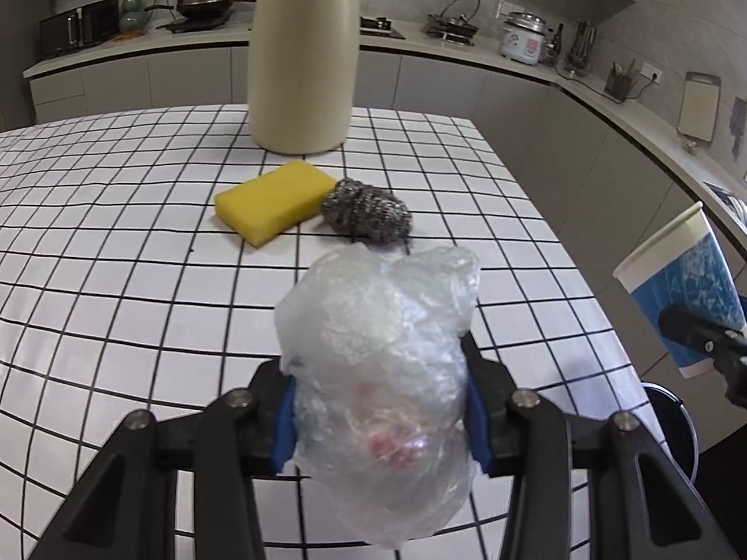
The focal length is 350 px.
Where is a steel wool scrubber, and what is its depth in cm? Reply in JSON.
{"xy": [366, 209], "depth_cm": 27.2}
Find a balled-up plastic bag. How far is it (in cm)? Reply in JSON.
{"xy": [384, 378], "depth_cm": 8.1}
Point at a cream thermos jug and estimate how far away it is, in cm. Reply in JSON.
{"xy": [305, 44], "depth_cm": 30.6}
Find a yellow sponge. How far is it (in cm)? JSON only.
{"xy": [275, 202], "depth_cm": 27.5}
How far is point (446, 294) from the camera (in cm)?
9.9
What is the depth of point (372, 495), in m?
0.077
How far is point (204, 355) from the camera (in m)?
0.192
